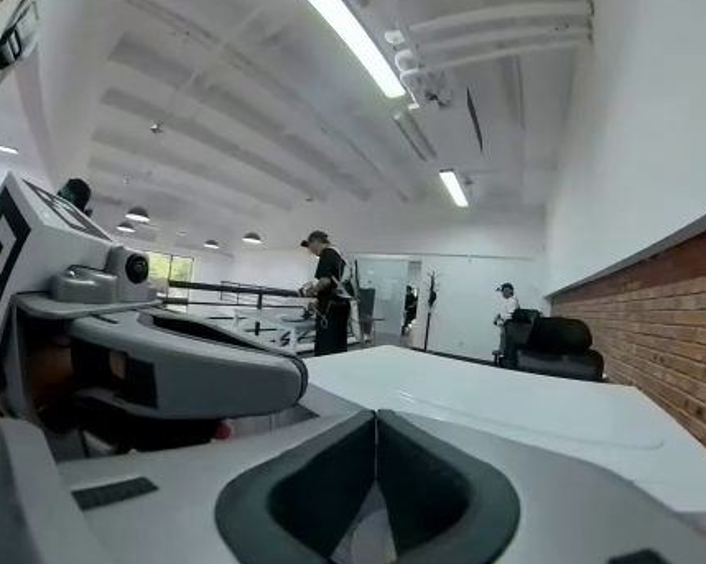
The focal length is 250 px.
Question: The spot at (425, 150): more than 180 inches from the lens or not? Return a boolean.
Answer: false

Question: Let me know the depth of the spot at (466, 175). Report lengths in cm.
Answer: 318.2 centimeters

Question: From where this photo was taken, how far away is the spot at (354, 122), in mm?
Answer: 3150 millimeters

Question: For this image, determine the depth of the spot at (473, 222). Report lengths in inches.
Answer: 181.5 inches

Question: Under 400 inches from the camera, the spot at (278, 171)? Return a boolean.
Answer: true

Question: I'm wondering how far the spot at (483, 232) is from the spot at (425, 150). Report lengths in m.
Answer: 2.645 meters

